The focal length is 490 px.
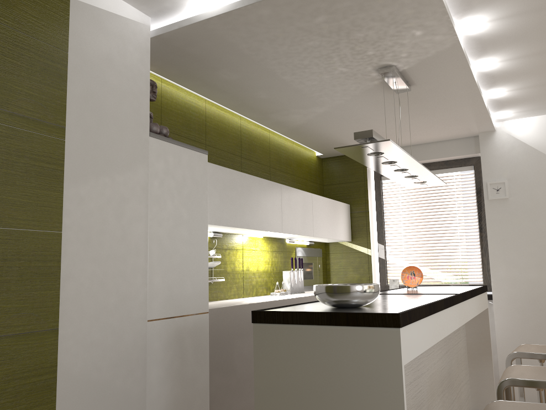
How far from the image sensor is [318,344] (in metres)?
2.00

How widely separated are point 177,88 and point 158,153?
1102mm

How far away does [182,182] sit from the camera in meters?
2.91

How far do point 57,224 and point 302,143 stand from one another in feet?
11.4

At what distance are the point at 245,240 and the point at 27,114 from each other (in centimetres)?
249

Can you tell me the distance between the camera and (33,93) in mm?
2095

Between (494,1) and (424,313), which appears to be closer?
(424,313)

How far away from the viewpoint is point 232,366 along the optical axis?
10.5 feet

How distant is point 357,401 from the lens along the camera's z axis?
1899 mm

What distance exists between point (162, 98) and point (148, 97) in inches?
32.8

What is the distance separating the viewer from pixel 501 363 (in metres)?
4.73

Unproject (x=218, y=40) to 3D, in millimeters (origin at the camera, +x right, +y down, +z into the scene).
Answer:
(-323, -973, 2904)

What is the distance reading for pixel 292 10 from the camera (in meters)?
2.59

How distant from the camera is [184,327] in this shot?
2817 mm

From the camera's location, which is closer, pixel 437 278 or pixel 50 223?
pixel 50 223

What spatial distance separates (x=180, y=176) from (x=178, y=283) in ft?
2.05

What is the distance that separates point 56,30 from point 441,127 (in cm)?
370

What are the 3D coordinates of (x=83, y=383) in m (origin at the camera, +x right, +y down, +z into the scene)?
(-0.84, 0.80, 2.19)

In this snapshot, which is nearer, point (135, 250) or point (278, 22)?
point (135, 250)

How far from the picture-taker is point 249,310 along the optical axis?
3439 millimetres

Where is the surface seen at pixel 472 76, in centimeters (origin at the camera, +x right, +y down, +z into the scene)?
(145, -93, 355)

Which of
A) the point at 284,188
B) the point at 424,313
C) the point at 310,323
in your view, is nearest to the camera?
the point at 310,323

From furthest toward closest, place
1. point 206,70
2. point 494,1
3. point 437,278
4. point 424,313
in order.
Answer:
point 437,278 > point 206,70 > point 494,1 > point 424,313
